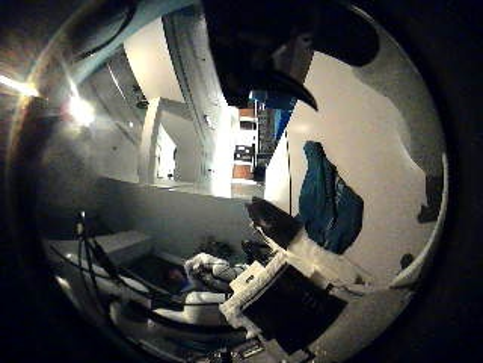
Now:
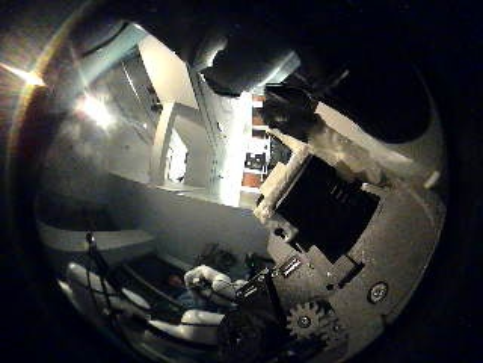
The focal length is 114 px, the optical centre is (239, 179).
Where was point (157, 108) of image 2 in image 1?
[143, 105]
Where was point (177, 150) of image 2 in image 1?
[165, 147]
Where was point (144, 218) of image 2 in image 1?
[138, 218]
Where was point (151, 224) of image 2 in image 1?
[146, 223]
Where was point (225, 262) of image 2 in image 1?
[223, 252]
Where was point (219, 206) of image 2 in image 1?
[211, 198]
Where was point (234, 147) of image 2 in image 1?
[223, 140]
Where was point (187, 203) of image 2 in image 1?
[179, 198]
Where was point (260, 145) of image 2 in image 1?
[249, 137]
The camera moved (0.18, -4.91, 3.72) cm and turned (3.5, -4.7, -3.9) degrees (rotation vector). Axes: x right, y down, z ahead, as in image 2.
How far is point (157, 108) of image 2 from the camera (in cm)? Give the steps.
In image 1: (143, 105)
Lens distortion: too large to triangulate
Depth by eye ≈ 317.5 cm
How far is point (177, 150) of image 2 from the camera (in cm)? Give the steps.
In image 1: (165, 147)
Lens distortion: too large to triangulate
Depth by eye ≈ 458.0 cm
